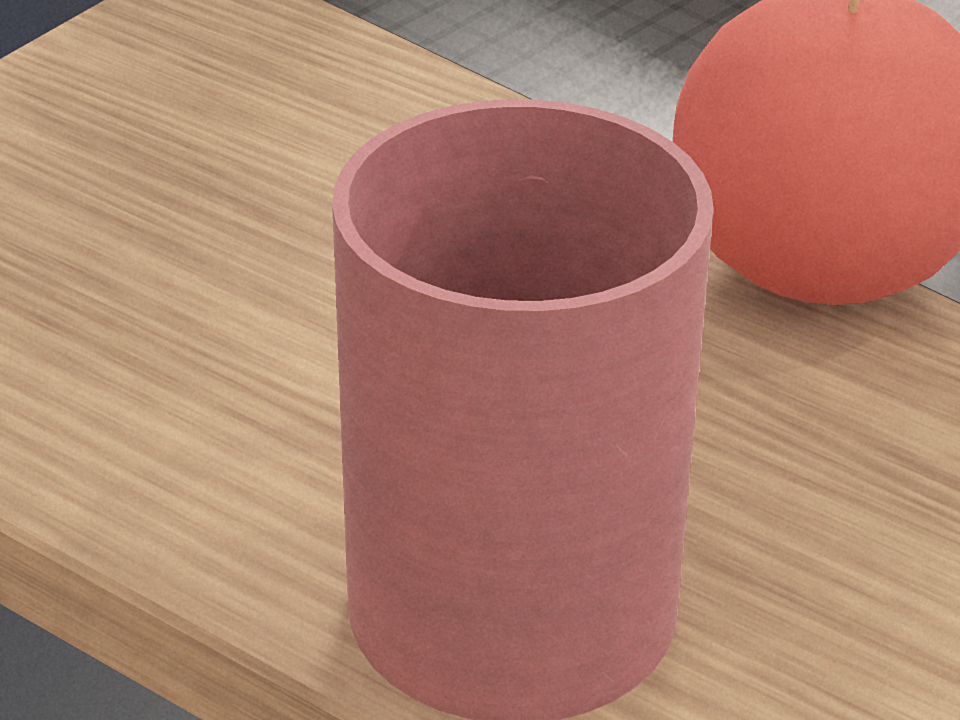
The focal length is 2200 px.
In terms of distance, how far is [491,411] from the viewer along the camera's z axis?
409mm

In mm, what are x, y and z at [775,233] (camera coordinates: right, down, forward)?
(72, -31, 539)

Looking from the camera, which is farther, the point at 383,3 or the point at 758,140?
the point at 383,3

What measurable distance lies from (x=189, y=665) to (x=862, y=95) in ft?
0.679

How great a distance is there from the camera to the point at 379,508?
1.446 feet

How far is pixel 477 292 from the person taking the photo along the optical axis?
47.7cm

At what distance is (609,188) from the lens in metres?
0.455

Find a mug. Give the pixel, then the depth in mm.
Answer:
(518,405), 408 mm

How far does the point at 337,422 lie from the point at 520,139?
112 mm

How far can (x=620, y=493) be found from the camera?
1.407ft

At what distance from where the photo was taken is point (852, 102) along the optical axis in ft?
1.727

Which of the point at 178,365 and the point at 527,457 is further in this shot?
the point at 178,365

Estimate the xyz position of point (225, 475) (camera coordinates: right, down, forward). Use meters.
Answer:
(-0.060, 0.027, 0.522)

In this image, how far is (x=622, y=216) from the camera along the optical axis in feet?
1.499

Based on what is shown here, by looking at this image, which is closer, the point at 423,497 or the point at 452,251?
the point at 423,497

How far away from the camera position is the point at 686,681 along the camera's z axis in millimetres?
470

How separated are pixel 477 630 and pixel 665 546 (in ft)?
0.139
